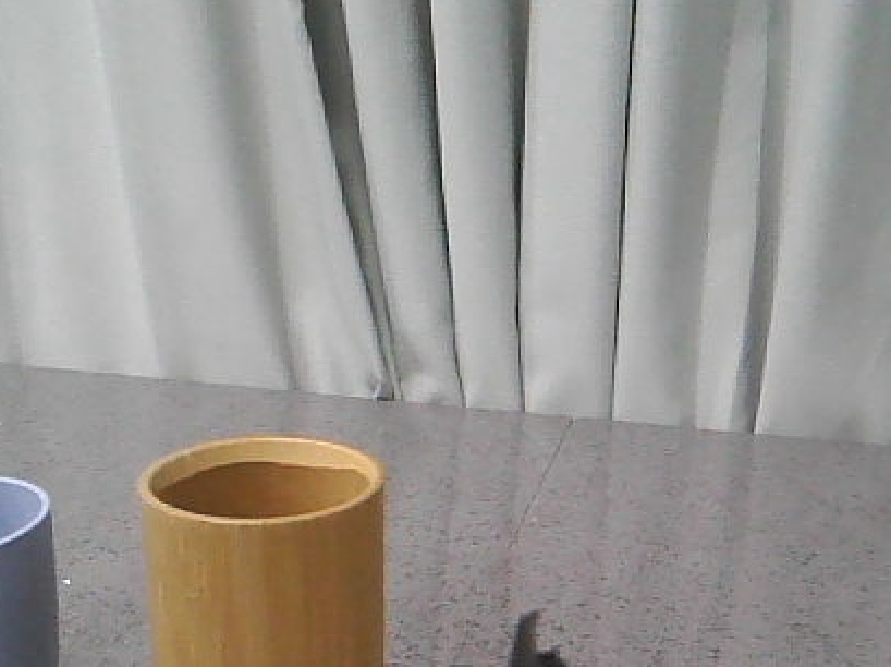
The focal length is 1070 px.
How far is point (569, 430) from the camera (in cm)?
80.7
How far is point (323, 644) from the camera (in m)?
0.35
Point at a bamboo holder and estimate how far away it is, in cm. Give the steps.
Location: (264, 526)
Opposite edges: (155, 650), (382, 650)
Apparent span = 382 - 155 = 227 px
Physical span ≈ 7.6 cm
Depth = focal length · physical span / apparent span = 1070 · 7.6 / 227 = 35.8 cm
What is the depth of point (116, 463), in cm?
72.8
